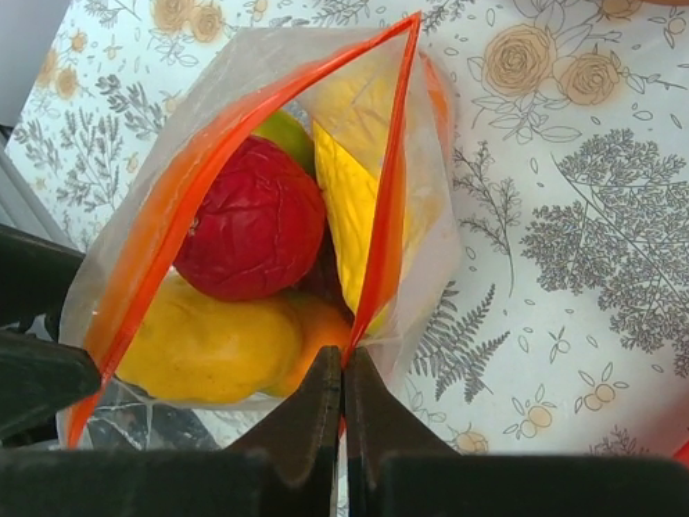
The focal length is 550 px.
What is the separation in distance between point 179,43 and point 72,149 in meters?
0.151

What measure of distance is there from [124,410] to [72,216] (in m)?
0.184

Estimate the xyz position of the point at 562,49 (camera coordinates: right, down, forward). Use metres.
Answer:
(0.116, -0.111, 0.294)

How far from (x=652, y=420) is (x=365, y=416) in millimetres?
239

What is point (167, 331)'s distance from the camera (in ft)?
0.719

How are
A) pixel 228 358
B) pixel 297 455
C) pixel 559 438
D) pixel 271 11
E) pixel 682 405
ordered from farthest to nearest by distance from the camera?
pixel 271 11 → pixel 559 438 → pixel 682 405 → pixel 228 358 → pixel 297 455

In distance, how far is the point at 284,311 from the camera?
9.56 inches

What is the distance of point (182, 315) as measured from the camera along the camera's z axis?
0.726 feet

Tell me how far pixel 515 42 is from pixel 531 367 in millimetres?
181

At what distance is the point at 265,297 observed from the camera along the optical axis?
0.239 metres

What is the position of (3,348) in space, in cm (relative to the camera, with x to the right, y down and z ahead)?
(-7.7, 2.0, 12.2)

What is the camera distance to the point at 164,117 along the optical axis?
1.446 ft

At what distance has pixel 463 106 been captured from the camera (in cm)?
32.0

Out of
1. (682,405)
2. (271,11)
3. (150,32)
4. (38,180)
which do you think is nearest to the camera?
(682,405)

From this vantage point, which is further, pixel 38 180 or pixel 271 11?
pixel 38 180

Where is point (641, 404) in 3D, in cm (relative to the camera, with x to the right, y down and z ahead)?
(15.1, 7.4, 27.0)

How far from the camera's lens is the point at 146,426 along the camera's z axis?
43.9cm

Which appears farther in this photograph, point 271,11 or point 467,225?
point 271,11

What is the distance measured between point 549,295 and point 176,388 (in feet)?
0.648

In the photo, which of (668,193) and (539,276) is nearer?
(668,193)

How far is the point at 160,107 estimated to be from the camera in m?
0.443

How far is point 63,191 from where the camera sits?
50.6 centimetres

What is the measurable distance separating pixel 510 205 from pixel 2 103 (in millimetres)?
532
